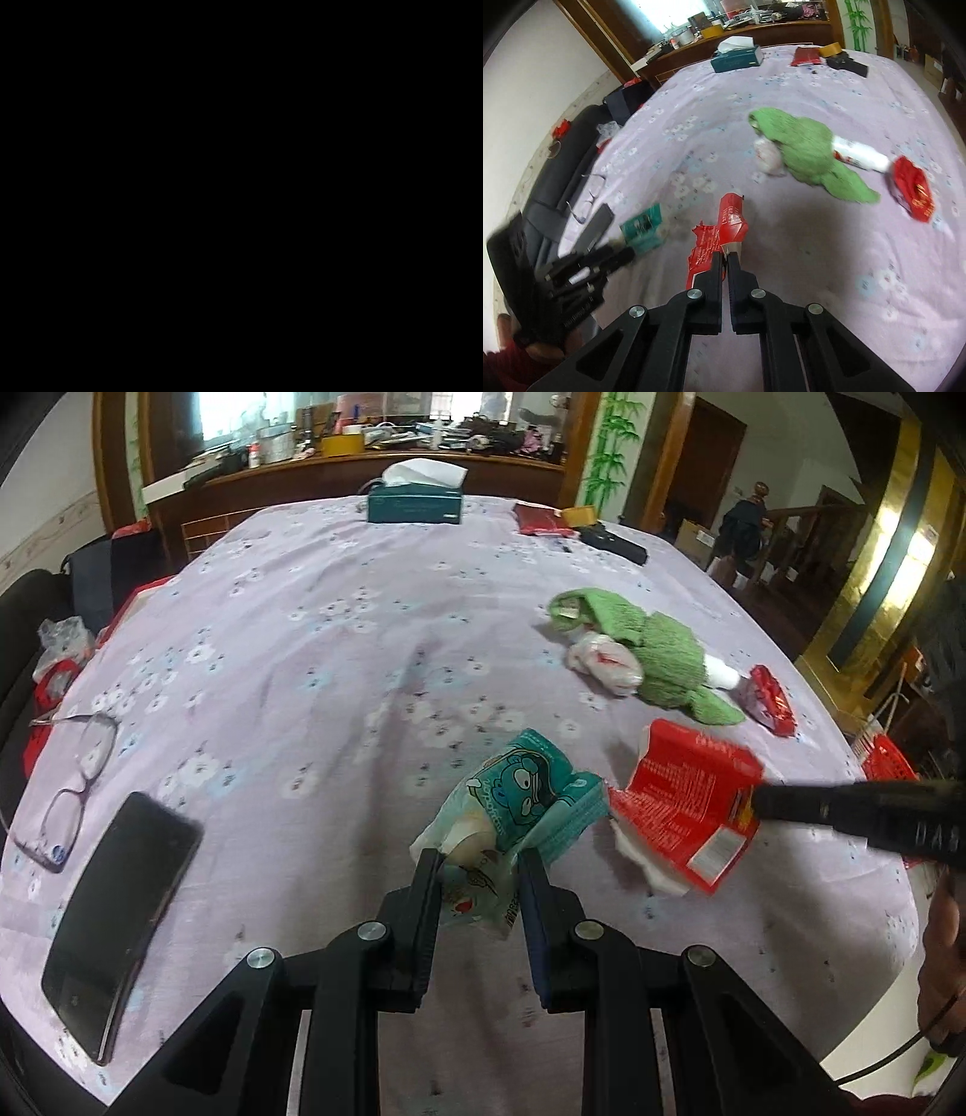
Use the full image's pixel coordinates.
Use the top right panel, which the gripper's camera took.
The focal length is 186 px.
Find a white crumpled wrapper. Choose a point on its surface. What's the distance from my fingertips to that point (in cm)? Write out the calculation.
Where the fingertips would meet: at (722, 259), depth ≈ 12.9 cm
White crumpled wrapper: at (767, 154), depth ≈ 19.8 cm
Ahead = object depth - fingertip depth = 19.8 - 12.9 = 6.9 cm
Right of the fingertips ≈ 5.1 cm
Down from the fingertips ≈ -9.8 cm
Total distance = sqrt(ahead^2 + right^2 + down^2) = sqrt(6.9^2 + 5.1^2 + (-9.8)^2) = 13.0 cm
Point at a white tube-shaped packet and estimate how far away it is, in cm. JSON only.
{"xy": [860, 154], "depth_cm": 16.2}
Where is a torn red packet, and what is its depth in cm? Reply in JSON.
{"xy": [724, 228], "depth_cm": 14.5}
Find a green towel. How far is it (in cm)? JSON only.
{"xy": [809, 150], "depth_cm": 16.1}
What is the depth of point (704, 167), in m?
0.28
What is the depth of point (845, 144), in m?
0.17
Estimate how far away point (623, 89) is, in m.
0.90
